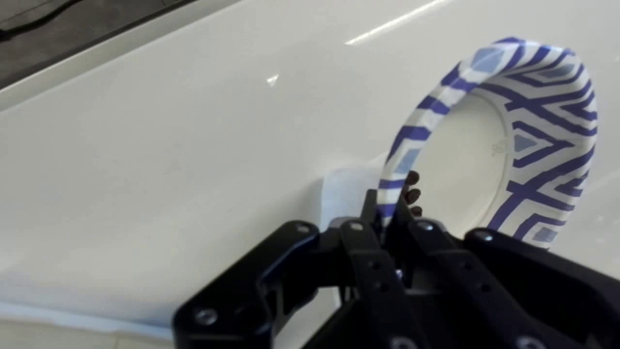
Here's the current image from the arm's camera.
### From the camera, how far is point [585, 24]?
about 0.304 meters

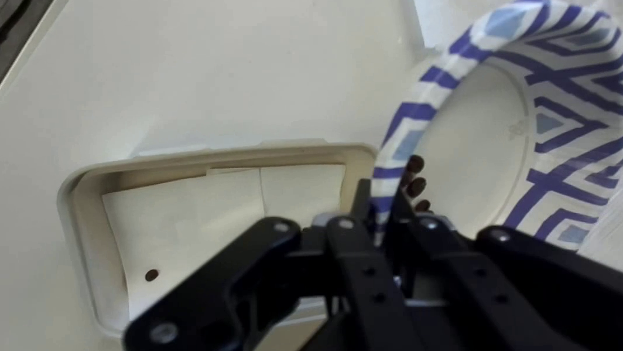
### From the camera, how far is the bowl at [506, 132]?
about 0.207 meters

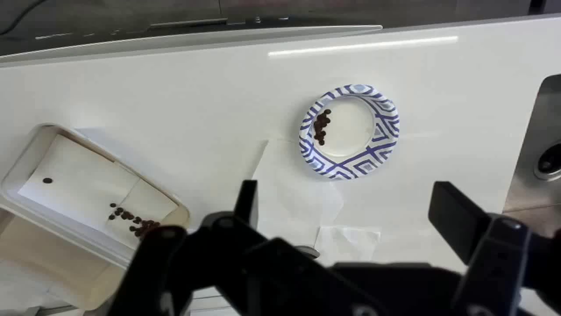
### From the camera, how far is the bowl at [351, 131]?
about 0.506 meters

